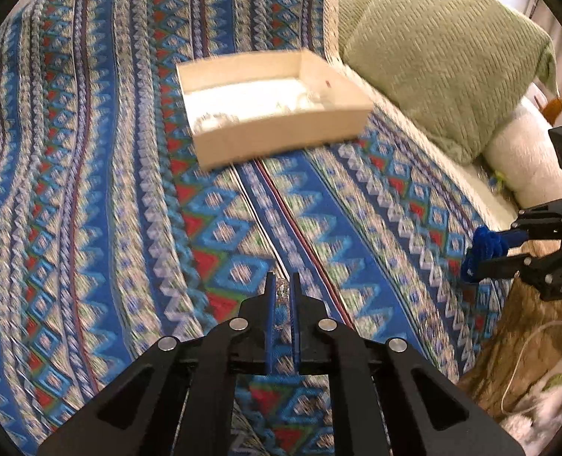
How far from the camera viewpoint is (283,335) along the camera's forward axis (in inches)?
5.84

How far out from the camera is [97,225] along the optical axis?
0.556ft

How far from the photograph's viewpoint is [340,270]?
0.177 meters

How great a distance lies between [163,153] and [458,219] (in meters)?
0.353

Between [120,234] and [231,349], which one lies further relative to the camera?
[120,234]

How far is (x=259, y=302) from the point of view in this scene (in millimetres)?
98

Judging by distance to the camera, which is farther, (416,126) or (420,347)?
(416,126)

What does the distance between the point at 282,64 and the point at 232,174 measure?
23.1cm

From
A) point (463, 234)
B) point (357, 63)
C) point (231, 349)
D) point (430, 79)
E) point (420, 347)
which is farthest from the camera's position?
point (357, 63)

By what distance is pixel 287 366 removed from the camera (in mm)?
137

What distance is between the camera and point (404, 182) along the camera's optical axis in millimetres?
236

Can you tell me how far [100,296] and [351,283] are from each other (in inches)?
8.15

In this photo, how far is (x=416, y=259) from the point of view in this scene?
0.617ft

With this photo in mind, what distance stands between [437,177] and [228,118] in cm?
28.2

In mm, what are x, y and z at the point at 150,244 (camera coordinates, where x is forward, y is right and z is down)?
(169, -109, 14)

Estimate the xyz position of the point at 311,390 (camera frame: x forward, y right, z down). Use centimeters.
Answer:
(13.0, 2.1, 11.3)

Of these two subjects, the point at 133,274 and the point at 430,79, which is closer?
the point at 133,274

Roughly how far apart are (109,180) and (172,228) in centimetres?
10.9

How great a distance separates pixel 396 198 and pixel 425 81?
0.225 meters

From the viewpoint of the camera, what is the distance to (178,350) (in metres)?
0.065

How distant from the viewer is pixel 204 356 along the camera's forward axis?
6.2 cm

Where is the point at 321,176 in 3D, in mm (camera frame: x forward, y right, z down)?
(225, 40, -51)

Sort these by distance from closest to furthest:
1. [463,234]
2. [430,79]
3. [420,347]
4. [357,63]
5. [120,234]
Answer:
[420,347] → [120,234] → [463,234] → [430,79] → [357,63]
